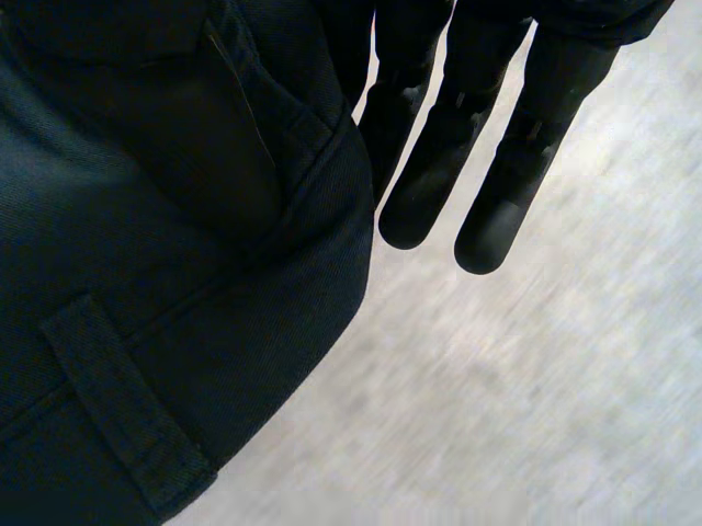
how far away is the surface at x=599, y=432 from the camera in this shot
608 mm
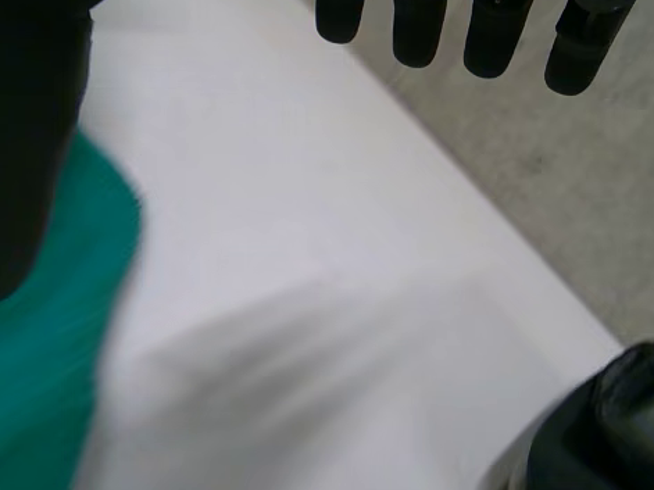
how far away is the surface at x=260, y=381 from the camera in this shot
312 mm
